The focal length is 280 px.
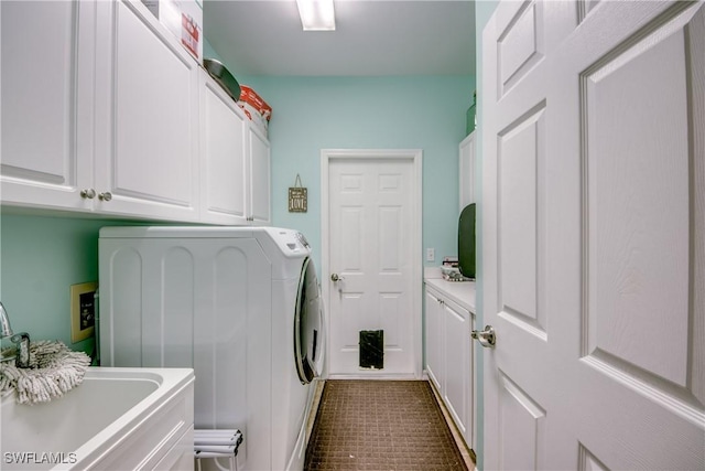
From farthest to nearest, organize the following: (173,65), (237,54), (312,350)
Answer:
(237,54) → (312,350) → (173,65)

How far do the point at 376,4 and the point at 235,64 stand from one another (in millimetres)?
1294

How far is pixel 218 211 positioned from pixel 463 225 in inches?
66.7

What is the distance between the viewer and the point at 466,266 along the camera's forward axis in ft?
6.62

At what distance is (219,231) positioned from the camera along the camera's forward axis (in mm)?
1147

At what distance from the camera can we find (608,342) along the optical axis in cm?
53

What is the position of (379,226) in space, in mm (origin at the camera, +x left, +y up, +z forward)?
(-253, 83, 2646)

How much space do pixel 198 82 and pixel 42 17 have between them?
2.37 ft

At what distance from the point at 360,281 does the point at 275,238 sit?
5.27 feet

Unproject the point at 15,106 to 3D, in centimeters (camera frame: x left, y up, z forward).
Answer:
(77, 29, 64)

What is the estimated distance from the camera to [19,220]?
0.95 meters

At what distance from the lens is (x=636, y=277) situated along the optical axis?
1.56 ft

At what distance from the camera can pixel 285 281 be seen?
1148mm

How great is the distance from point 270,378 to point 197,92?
1363 millimetres

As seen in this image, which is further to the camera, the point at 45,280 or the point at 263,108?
the point at 263,108

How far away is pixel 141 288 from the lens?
3.79 feet

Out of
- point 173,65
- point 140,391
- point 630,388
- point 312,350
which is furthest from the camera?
point 312,350

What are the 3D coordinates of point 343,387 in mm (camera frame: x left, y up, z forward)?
(80, -1302, 2414)

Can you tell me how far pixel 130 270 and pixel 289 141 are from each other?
70.0 inches

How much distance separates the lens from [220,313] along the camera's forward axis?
115cm

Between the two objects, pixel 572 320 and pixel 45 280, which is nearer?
pixel 572 320

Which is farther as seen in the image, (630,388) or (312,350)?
(312,350)

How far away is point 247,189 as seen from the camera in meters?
2.05
